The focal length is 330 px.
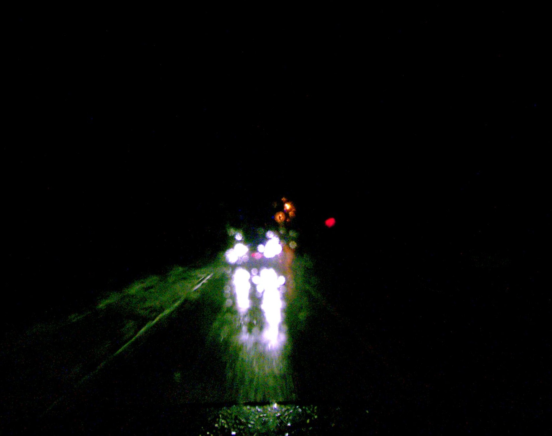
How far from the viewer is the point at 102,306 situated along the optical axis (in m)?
6.66

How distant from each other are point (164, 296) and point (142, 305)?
1.07m

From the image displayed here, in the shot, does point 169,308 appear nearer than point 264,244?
Yes

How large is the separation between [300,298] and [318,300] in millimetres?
494

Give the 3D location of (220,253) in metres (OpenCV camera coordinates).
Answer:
(-4.30, 2.71, 24.79)

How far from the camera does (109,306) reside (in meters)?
6.78

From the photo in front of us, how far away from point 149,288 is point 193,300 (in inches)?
71.7

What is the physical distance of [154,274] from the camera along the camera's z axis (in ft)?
38.0

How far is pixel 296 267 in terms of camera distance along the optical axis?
52.3 feet

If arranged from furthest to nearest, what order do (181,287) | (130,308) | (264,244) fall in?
(264,244), (181,287), (130,308)

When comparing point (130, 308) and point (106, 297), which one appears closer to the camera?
point (130, 308)

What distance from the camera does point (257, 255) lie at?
1654 cm

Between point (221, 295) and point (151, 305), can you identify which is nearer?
point (151, 305)

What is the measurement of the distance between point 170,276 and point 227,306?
4827mm

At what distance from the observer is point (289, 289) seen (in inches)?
381

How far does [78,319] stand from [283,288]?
5.71 meters

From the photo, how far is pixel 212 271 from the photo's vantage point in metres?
13.6

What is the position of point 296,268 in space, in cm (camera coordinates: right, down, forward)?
(96, 236, 1513)

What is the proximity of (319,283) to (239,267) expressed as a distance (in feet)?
20.7

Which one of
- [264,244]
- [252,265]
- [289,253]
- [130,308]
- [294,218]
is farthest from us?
[294,218]

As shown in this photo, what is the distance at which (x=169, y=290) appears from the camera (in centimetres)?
913

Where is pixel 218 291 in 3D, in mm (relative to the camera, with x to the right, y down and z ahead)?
(-1703, 2166, 9506)

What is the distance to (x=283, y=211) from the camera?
7269 centimetres
